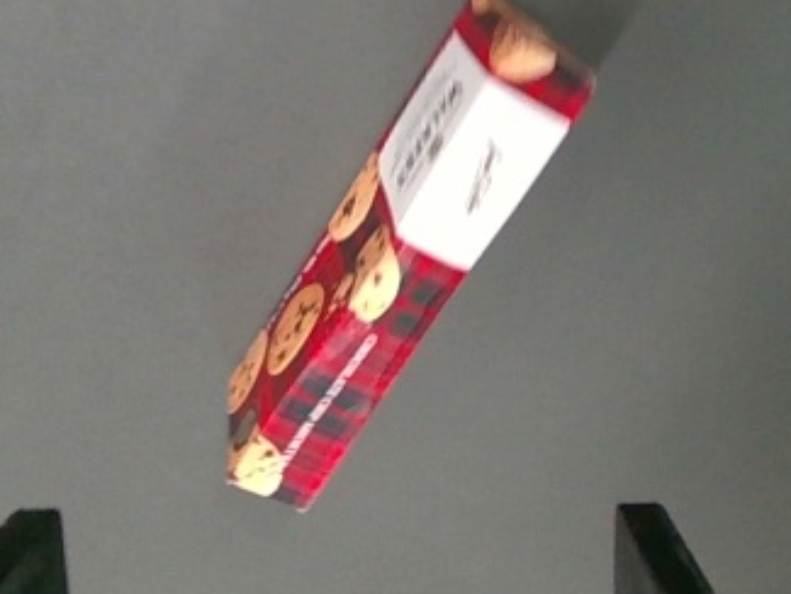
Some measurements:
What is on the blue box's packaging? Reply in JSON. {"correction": "The box is mainly red and white, not blue", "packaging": "pictures of cookies and a tartan pattern"}
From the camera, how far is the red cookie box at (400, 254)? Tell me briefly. The camera sees the red cookie box at (400, 254) at a depth of 15.3 inches.
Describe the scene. A long red and white box with cookie pictures and a tartan pattern lies diagonally on a plain grey surface. Two dark gripper fingers show at the bottom corners of the view. Nothing else is on the surface.
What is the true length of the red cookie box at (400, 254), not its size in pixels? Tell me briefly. The physical length of the red cookie box at (400, 254) comes to roughly 9.9 inches.
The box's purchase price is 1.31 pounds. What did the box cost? The box cost 1.31 pounds.
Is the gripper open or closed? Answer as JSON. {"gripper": "open"}
